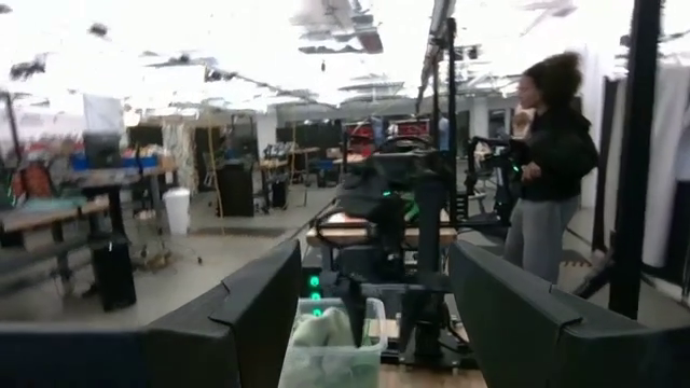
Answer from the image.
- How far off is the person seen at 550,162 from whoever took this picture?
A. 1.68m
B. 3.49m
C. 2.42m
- A
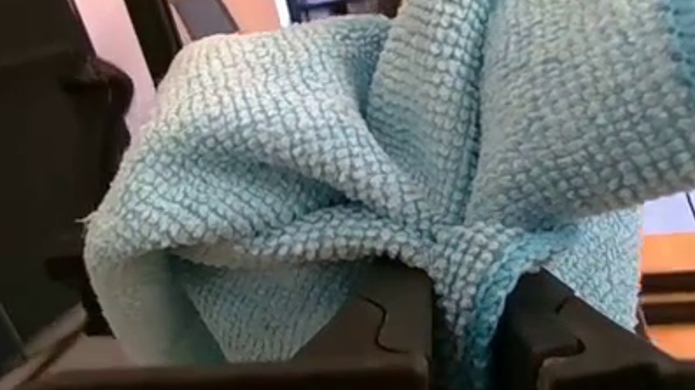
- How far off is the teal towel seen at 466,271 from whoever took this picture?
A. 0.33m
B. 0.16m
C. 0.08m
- C
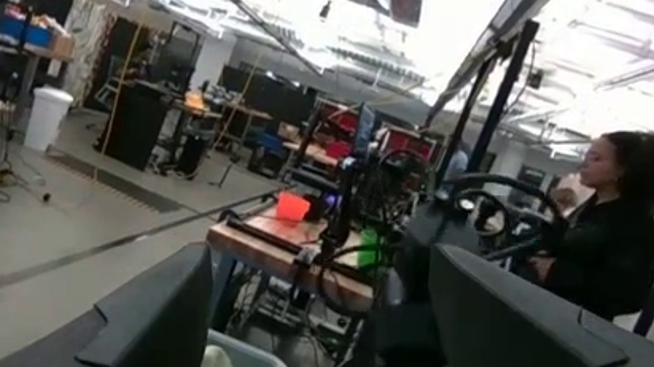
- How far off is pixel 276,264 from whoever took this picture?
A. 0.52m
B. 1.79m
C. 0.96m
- B
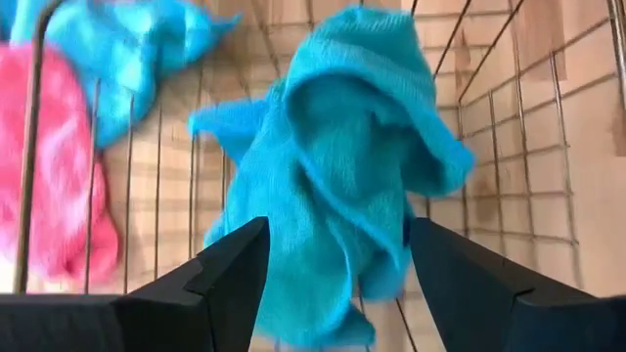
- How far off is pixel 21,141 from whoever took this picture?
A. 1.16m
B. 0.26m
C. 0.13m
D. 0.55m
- B
